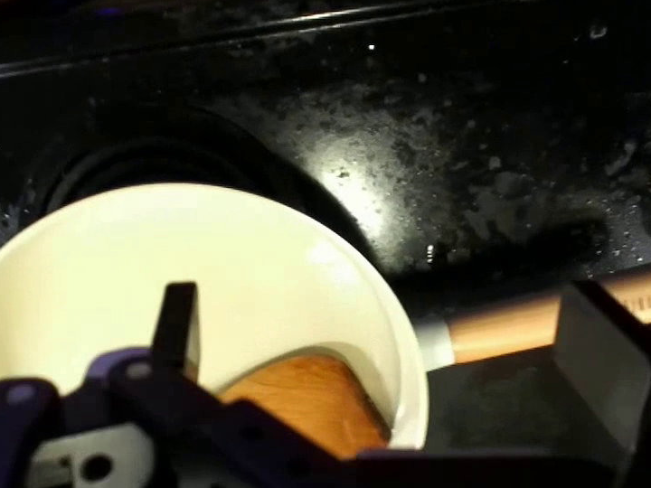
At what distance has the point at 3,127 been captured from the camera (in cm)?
38.8

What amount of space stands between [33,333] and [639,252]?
1.293 ft

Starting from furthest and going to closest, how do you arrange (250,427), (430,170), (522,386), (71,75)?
(522,386) → (430,170) → (71,75) → (250,427)

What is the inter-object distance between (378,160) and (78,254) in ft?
0.635

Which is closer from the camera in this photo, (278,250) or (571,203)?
(278,250)

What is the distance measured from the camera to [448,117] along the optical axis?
1.358ft

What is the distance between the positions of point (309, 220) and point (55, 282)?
0.164 metres

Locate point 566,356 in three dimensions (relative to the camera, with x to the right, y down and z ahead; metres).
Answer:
(0.057, 0.027, 0.164)

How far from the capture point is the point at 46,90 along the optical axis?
38.4 centimetres

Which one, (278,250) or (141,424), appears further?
(278,250)

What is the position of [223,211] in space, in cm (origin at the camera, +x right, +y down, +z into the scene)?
(-5.9, -1.9, 38.1)

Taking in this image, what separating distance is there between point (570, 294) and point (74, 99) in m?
0.322

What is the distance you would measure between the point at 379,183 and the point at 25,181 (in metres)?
0.223

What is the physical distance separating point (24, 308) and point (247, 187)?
15.6 centimetres

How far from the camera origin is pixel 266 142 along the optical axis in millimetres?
409

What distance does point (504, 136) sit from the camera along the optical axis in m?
0.420

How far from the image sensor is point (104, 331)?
1.356ft

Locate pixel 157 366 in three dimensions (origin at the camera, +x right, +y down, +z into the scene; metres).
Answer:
(-0.030, 0.022, 0.115)

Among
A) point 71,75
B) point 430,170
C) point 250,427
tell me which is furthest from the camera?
point 430,170

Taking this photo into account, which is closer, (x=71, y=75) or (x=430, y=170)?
(x=71, y=75)

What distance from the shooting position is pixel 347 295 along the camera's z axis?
41.1 centimetres

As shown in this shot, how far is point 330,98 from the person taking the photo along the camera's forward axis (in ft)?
1.324

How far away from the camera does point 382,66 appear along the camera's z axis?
0.400 m
